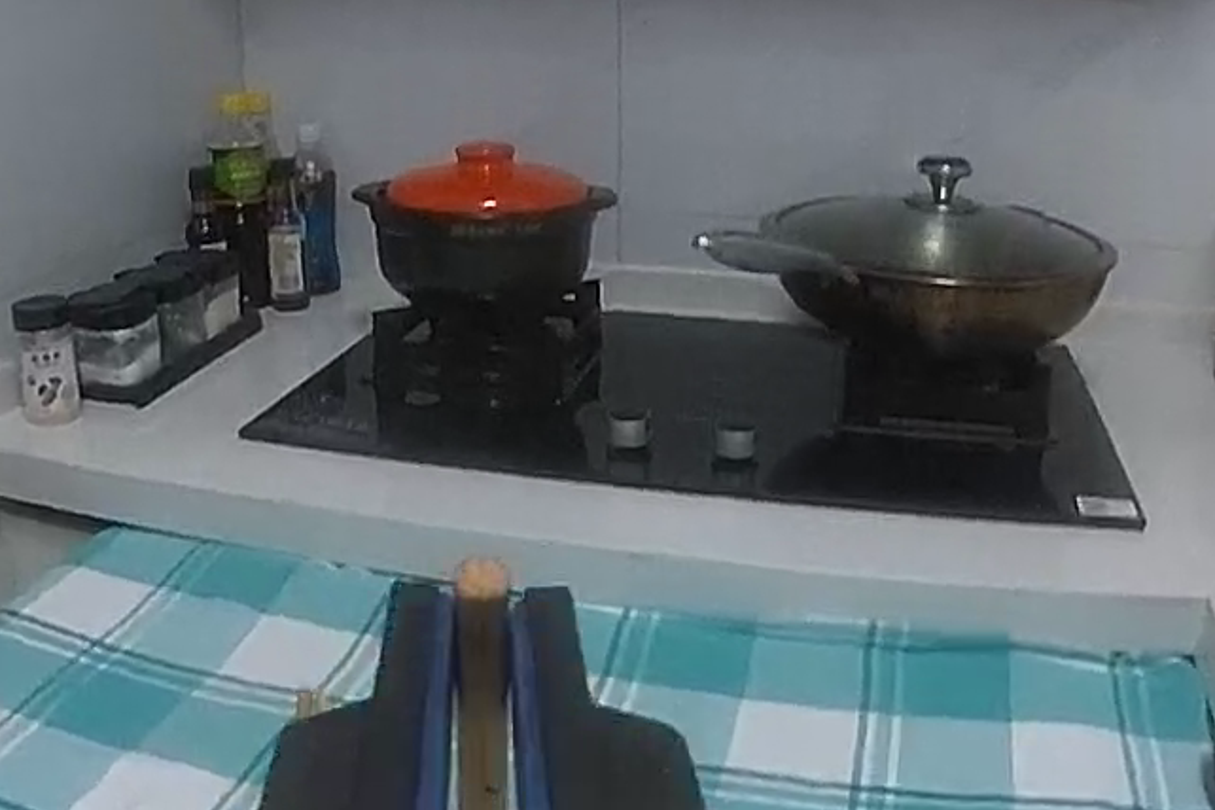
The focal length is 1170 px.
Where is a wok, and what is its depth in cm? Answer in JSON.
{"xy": [939, 273], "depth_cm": 86.0}
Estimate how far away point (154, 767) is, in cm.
64.9
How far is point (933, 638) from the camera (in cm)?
73.5
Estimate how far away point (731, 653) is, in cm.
74.7
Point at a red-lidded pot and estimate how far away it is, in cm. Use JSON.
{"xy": [487, 222], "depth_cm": 102.6}
